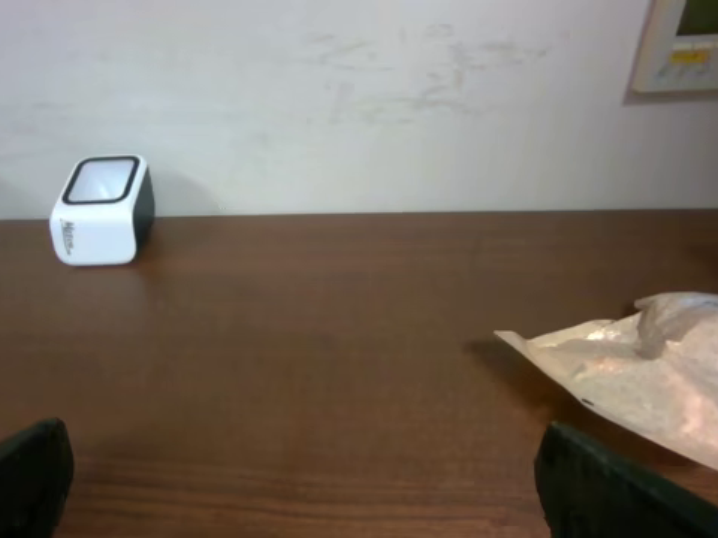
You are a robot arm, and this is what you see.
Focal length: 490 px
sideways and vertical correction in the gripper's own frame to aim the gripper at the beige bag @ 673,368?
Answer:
23.0 centimeters to the right, 11.0 centimeters down
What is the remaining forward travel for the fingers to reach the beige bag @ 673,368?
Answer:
17.6 centimeters
